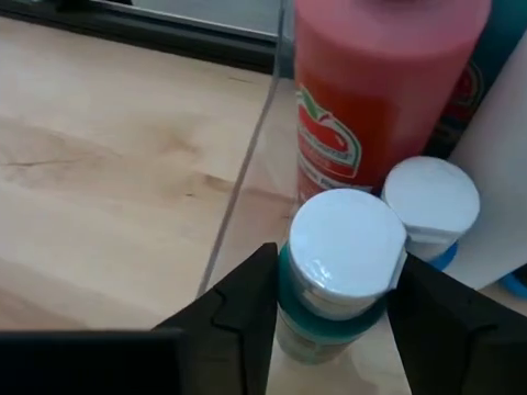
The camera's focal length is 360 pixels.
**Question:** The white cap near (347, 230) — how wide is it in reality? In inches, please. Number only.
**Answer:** 1.1

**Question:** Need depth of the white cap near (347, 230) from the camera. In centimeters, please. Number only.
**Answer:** 8.6

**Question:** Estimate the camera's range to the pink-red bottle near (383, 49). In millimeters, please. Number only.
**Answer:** 81

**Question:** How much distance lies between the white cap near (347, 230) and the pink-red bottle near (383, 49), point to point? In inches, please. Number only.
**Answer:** 1.7

